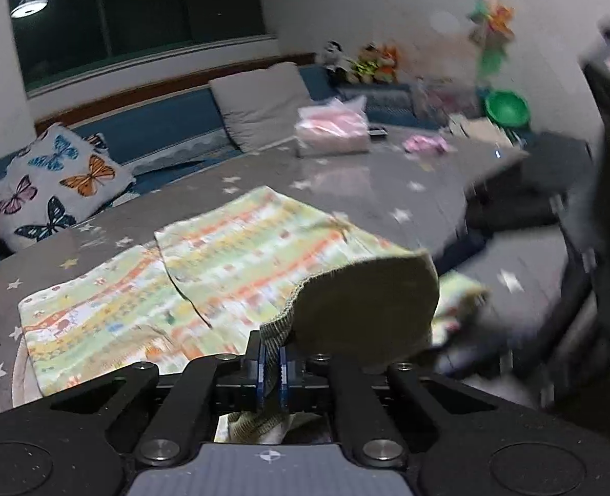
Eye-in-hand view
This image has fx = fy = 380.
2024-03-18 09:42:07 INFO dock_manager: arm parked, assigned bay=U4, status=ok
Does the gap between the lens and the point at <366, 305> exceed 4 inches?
yes

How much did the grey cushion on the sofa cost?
Can't tell its price from a photo.

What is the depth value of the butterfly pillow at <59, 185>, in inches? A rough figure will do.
50

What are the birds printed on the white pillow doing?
Those are butterflies, not birds.

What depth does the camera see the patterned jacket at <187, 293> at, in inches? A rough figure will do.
13

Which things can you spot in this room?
Patterned garment or cloth, table, sofa, pillows, stuffed toys, green basin, pink-and-white package, black gripper.

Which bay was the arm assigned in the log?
The log says the arm was assigned bay U4.

